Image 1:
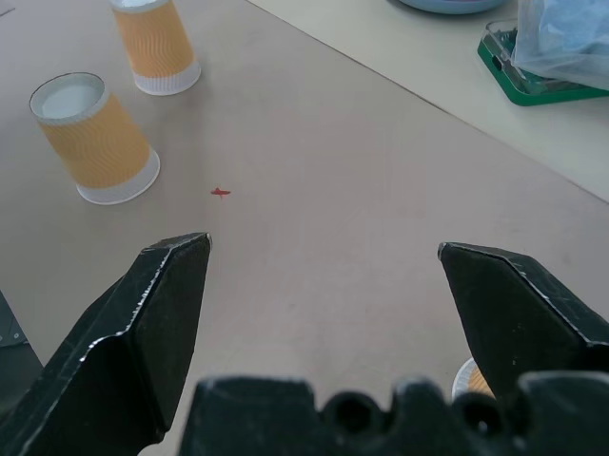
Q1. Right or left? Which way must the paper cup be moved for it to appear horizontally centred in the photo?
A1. right

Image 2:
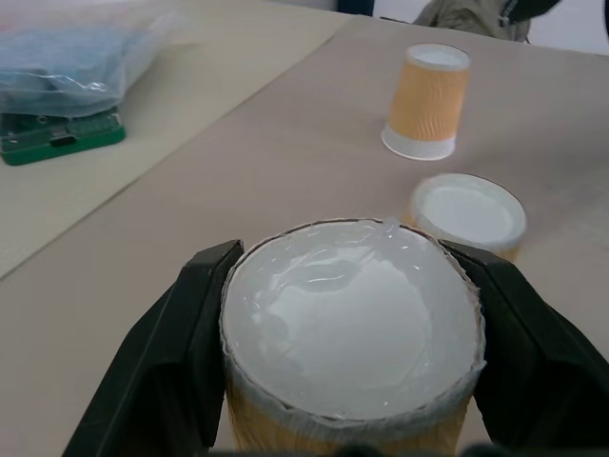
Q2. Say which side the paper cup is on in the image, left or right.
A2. right

